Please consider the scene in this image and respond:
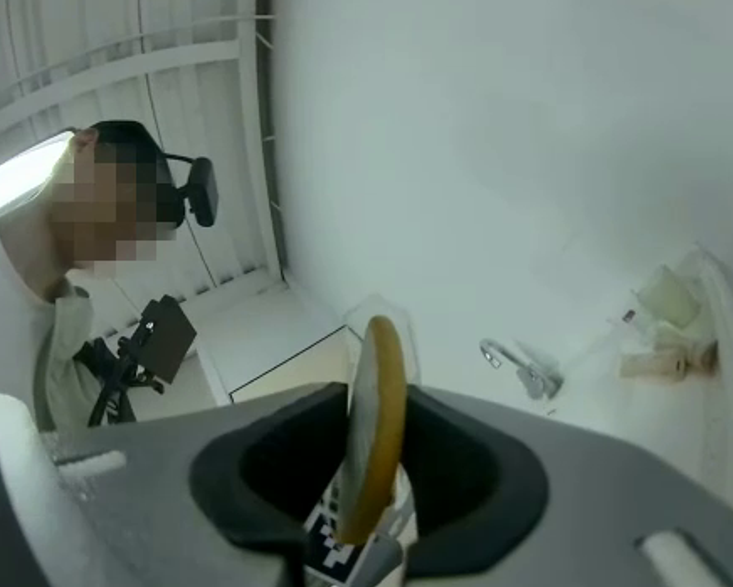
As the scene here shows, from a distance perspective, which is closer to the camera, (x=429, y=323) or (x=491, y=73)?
(x=491, y=73)

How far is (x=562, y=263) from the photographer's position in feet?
1.641

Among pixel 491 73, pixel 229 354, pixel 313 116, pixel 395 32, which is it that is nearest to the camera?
pixel 491 73

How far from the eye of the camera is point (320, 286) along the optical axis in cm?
182.5

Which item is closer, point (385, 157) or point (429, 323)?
point (385, 157)

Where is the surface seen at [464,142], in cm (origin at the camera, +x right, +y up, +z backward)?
(24.8, 37.4, -54.0)

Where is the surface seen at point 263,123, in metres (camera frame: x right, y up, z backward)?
(-0.660, 1.045, -1.310)

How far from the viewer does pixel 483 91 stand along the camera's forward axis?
43.1 cm

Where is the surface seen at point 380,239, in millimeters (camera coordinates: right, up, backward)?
(58, 219, -1014)

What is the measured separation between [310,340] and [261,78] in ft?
6.037

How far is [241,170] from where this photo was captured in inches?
60.19

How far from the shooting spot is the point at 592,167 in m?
0.352

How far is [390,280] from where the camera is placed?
109.1cm

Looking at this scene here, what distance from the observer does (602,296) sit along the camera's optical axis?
17.76 inches

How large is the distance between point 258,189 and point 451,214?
56.89 inches

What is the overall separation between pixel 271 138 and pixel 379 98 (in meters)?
1.046

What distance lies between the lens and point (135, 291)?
5.331 ft

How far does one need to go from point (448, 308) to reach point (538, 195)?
507mm

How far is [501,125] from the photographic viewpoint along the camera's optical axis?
44.7cm

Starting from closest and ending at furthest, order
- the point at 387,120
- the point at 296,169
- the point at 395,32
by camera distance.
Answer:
the point at 395,32, the point at 387,120, the point at 296,169

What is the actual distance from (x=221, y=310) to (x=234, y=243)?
2.261 feet

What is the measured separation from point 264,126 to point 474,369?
174.9 centimetres

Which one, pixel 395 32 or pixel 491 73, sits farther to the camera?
pixel 395 32
